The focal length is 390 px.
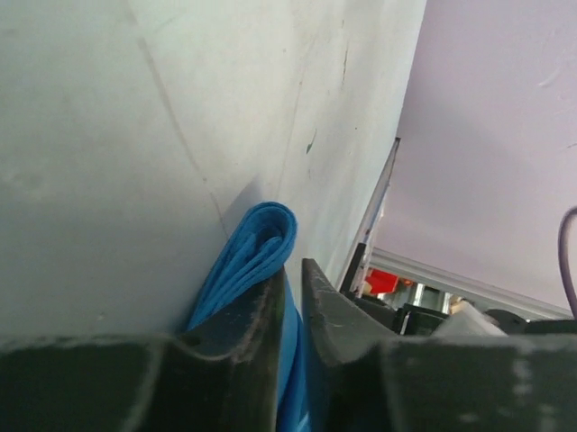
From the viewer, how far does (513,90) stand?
19.98 inches

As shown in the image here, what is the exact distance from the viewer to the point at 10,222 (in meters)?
0.046

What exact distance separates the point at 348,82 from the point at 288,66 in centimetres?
9.0

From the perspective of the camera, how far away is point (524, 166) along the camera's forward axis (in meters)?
0.577

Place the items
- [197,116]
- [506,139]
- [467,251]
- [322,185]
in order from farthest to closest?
[467,251], [506,139], [322,185], [197,116]

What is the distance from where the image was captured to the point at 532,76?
0.487 meters

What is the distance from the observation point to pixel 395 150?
2.067 feet

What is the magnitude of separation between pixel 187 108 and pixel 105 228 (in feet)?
0.086

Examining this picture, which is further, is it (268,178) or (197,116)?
(268,178)

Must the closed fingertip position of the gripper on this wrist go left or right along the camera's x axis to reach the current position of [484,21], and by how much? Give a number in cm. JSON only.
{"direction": "right", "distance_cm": 23.8}

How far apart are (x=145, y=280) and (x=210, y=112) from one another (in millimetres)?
36

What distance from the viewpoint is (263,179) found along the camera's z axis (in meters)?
0.122

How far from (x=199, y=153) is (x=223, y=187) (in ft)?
0.055

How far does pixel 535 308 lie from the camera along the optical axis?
2.361 feet

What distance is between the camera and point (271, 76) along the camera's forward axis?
104mm

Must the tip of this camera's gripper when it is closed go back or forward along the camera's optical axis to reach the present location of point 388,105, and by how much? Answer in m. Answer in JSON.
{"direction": "forward", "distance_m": 0.223}

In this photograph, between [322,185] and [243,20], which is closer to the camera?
[243,20]

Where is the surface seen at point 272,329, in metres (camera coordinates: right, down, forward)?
(-0.004, 0.032, 0.109)

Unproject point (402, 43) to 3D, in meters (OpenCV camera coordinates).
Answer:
(0.102, -0.154, 0.344)

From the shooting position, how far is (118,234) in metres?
0.064

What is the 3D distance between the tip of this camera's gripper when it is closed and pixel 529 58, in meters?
0.491

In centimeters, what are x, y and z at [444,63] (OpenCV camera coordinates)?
(20.8, -20.5, 51.6)

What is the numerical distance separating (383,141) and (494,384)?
420 millimetres

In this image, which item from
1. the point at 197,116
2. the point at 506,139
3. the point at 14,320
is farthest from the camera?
the point at 506,139

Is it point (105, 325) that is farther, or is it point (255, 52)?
point (255, 52)

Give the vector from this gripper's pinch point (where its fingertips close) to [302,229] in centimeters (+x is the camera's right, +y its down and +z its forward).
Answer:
(0.8, -1.2, 4.3)

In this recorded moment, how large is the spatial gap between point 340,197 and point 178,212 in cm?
20.6
